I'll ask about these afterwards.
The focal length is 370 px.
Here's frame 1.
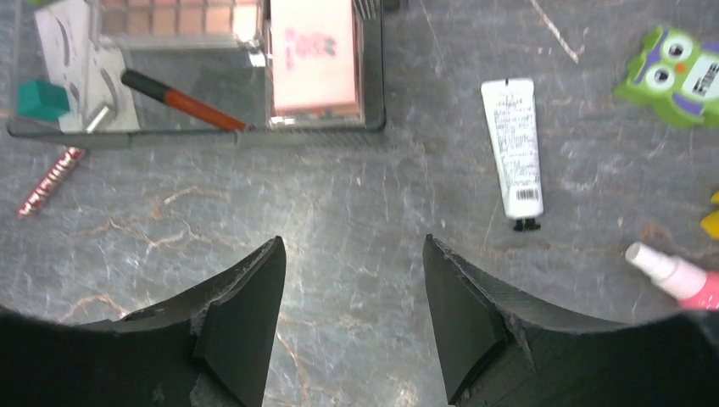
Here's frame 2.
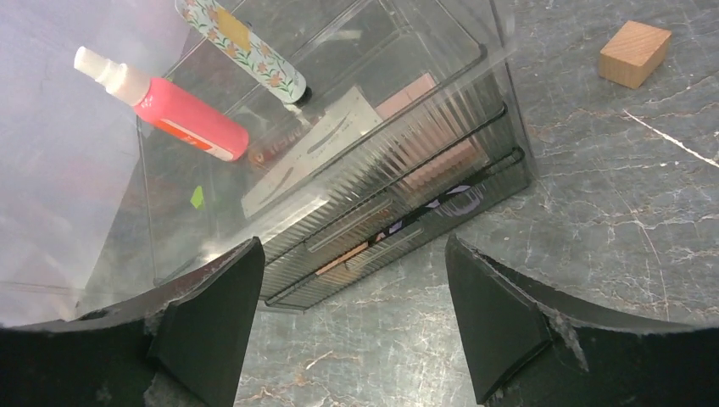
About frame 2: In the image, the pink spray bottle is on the left.
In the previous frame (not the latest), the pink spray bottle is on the right.
